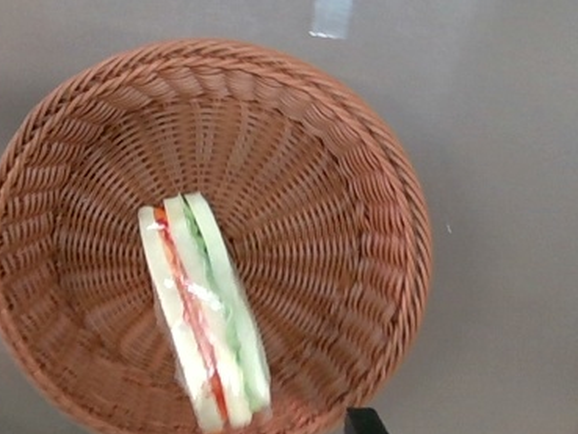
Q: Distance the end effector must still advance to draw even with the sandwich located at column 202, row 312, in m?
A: ~0.202 meters
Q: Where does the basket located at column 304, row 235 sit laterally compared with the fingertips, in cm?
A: 8.3 centimeters right
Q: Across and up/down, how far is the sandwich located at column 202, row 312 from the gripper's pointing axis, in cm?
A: 1.1 centimeters right, 5.2 centimeters down
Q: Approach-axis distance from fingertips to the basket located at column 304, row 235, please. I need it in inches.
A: ~10.5 inches
